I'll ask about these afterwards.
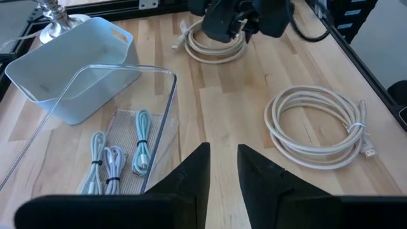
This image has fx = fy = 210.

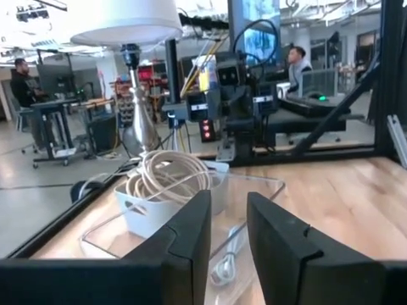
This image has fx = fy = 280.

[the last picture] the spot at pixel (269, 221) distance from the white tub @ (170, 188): 428 mm.
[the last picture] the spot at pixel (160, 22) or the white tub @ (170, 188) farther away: The spot at pixel (160, 22).
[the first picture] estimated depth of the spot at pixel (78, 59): 442 mm.
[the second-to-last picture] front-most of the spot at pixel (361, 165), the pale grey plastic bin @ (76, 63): The spot at pixel (361, 165).
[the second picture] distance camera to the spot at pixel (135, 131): 692 mm.
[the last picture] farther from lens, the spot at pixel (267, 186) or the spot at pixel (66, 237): The spot at pixel (267, 186).
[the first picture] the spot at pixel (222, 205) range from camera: 290 mm.
